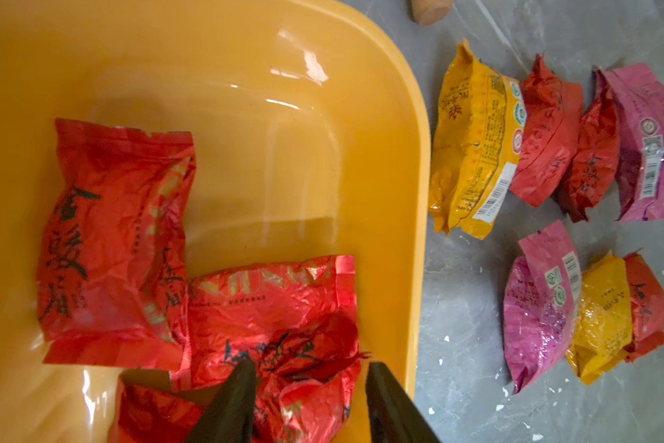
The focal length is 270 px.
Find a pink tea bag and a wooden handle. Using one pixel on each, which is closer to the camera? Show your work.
Pink tea bag: pixel (542, 294), depth ≈ 19.9 cm
Wooden handle: pixel (427, 13), depth ≈ 17.2 cm
Depths: 17.2 < 19.9
Answer: wooden handle
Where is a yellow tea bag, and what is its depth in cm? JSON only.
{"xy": [483, 116], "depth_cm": 16.2}
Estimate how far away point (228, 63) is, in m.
0.13
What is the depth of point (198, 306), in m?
0.13
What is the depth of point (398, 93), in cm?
11.7
